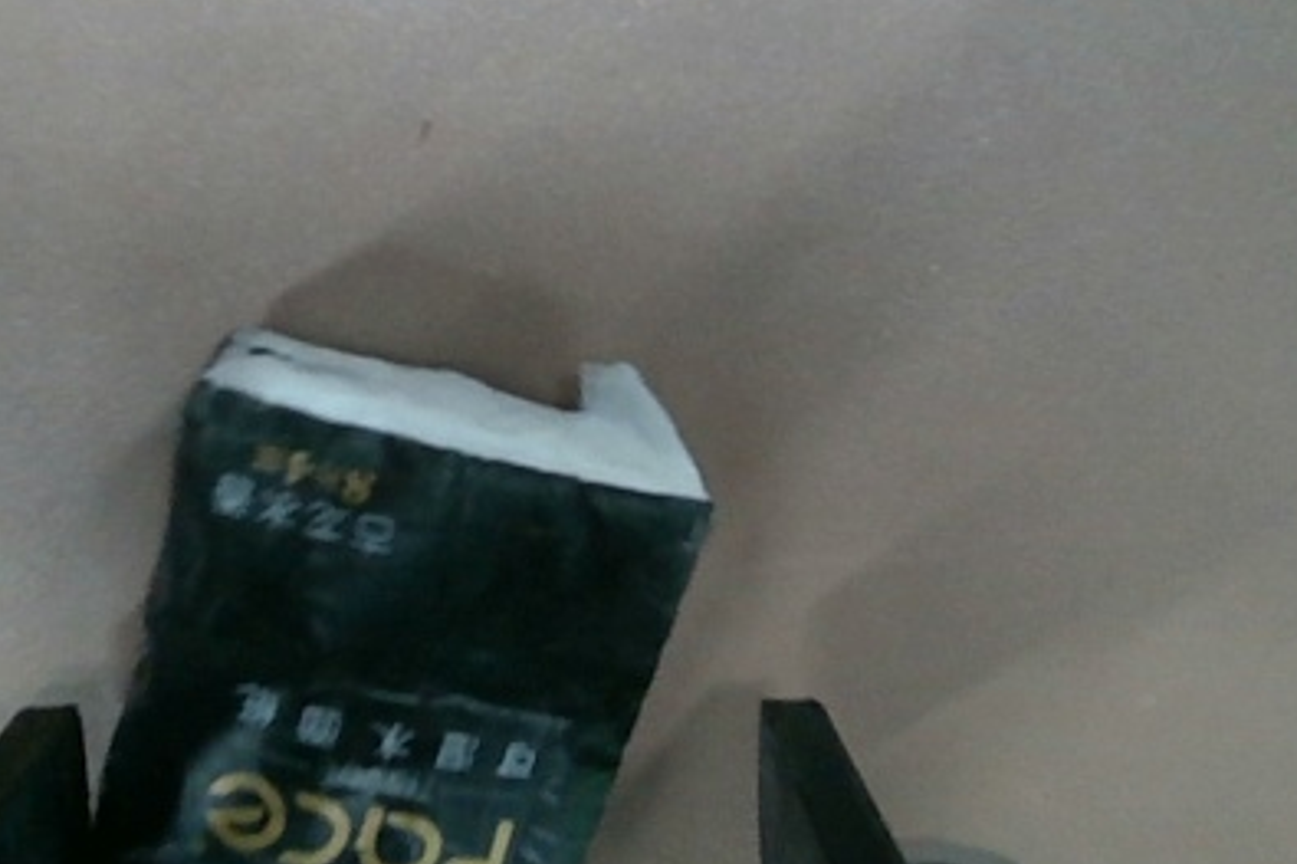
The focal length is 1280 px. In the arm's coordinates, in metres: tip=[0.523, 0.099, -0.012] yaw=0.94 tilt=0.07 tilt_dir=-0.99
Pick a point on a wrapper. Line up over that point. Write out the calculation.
Wrapper: at (402, 711)
Spot straight below the gripper: (423, 737)
Error right in the picture ≈ 0.001 m
Error up in the picture ≈ 0.022 m
Picture right, in the arm's axes = (cos(yaw), sin(yaw)) = (cos(0.94), sin(0.94)) = (0.590, 0.808)
Picture up, in the arm's axes = (-sin(yaw), cos(yaw)) = (-0.808, 0.590)
Move = error right × picture right + error up × picture up = 0.001 × (0.590, 0.808) + 0.022 × (-0.808, 0.590) = (-0.017, 0.014) m
Goal = tip + move = (0.523, 0.099) + (-0.017, 0.014) = (0.506, 0.113) m
Length of the move = √((-0.017)² + 0.014²) = 0.022 m
Lined up before the move (within 0.02 m)? 0.022 ≥ 0.02, so no
